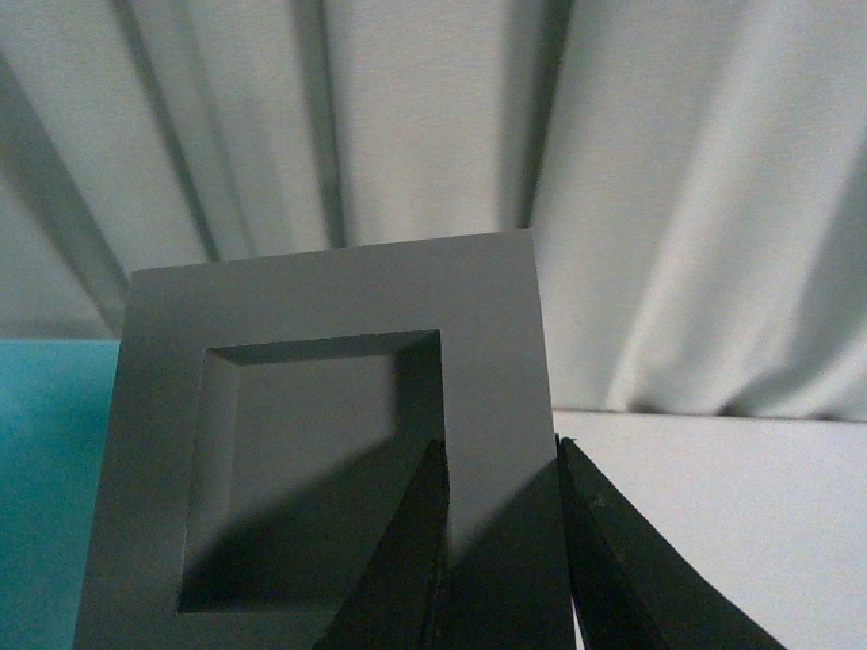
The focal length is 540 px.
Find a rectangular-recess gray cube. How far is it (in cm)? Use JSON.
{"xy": [287, 386], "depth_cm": 11.7}
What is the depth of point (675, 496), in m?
0.41
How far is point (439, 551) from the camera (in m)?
0.08
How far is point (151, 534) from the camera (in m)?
0.10
